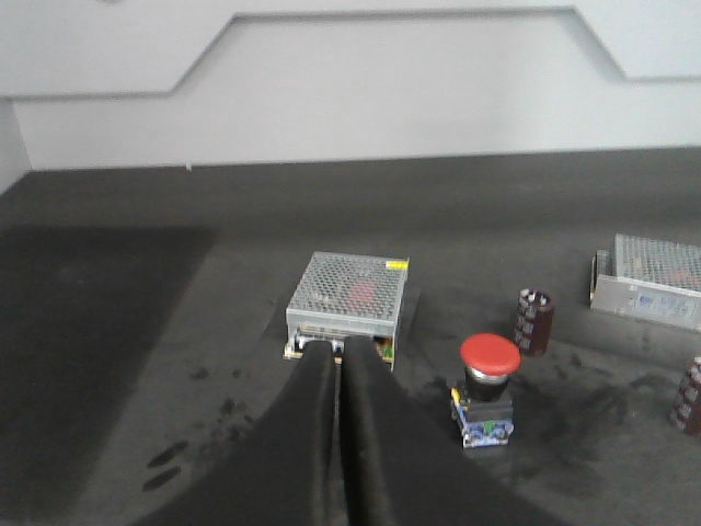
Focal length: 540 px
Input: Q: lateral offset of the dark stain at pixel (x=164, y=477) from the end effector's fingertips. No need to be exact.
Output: 12 cm left
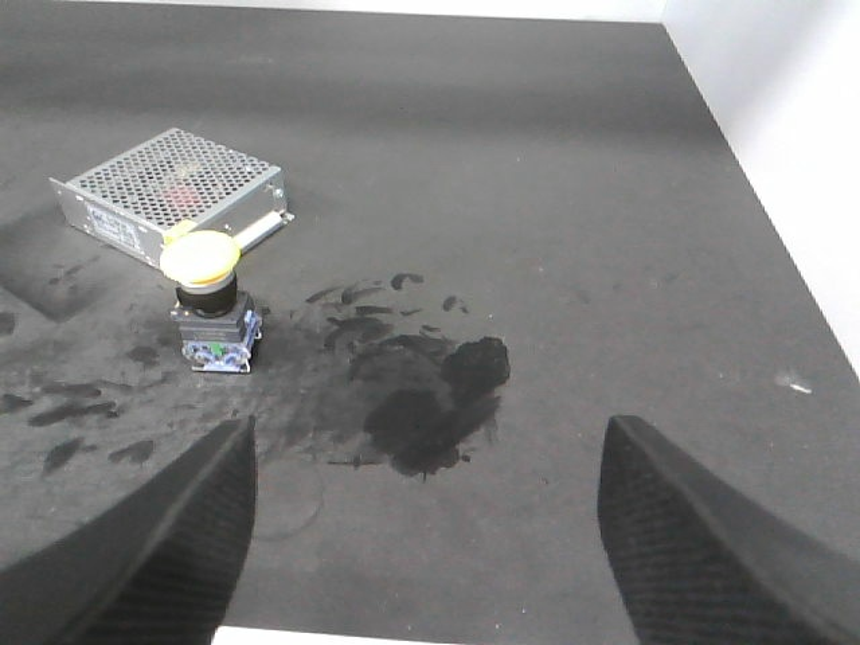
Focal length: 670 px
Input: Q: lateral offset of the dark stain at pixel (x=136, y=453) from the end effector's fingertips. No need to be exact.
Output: 15 cm left
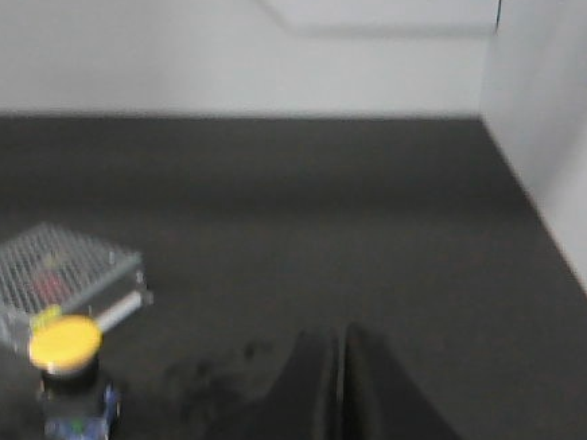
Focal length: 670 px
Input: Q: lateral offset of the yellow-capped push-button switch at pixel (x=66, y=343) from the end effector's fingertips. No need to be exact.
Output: 15 cm left
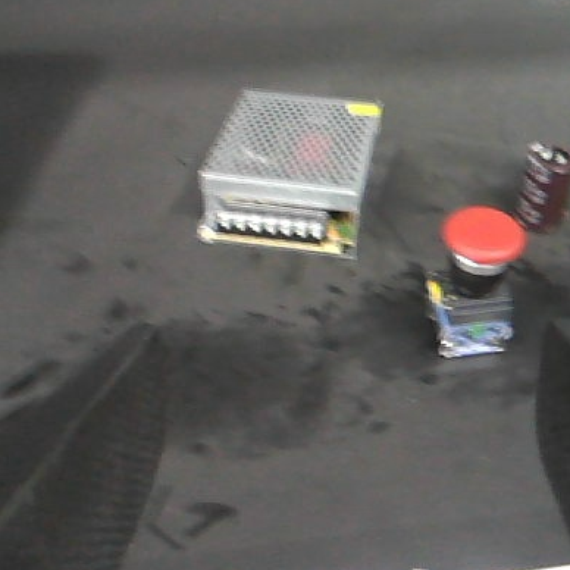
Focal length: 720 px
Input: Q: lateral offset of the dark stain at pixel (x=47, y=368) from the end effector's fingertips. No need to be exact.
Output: 15 cm left
